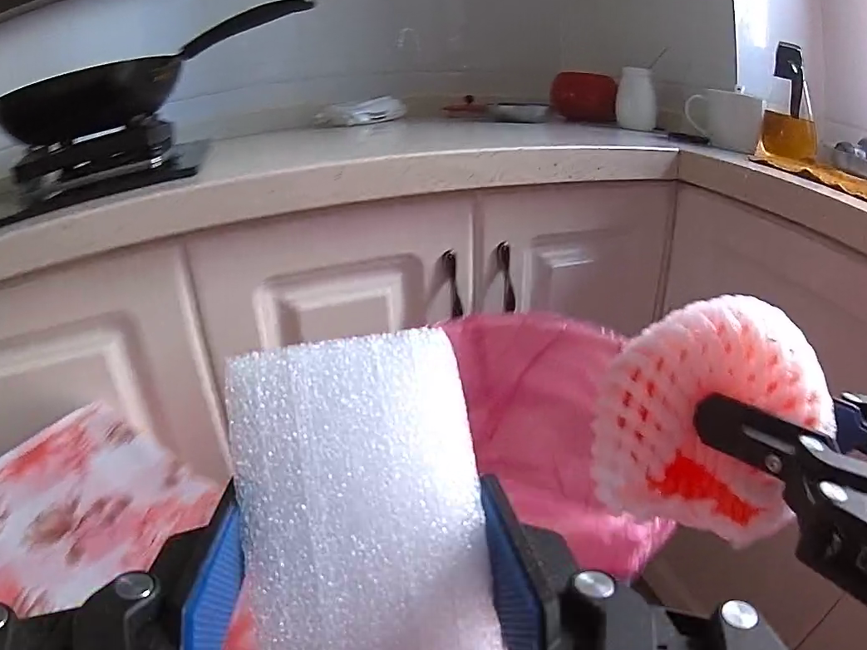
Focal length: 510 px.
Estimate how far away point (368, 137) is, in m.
0.597
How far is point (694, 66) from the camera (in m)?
0.631
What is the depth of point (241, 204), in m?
0.420
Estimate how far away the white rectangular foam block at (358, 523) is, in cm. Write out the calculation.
True span: about 5.1 cm
Endpoints: (243, 542), (480, 504)
Span in pixels = sqrt((480 - 243)^2 + (542 - 504)^2) = 240 px
Distance from the camera = focal length * true span / span in pixels = 510 * 5.1 / 240 = 10.8 cm
